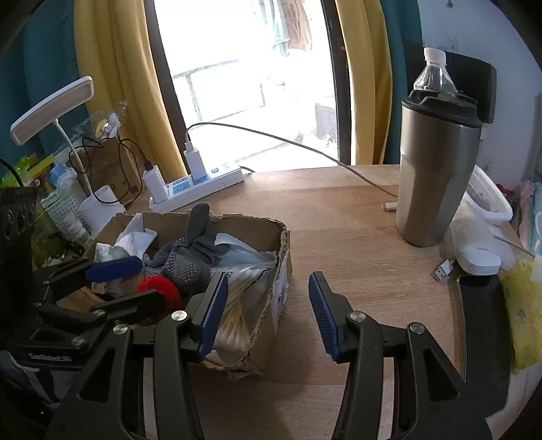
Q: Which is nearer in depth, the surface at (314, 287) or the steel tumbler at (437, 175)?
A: Pretty sure it's the surface at (314, 287).
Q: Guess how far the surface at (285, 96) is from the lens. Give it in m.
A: The surface at (285, 96) sits about 1.399 m away.
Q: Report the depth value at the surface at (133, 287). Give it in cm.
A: It's about 17.7 cm away.
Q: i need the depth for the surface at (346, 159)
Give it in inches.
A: Looks like 45.2 in.
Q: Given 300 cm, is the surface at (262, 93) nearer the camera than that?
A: yep
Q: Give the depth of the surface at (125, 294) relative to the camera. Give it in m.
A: Somewhere near 0.177 m.
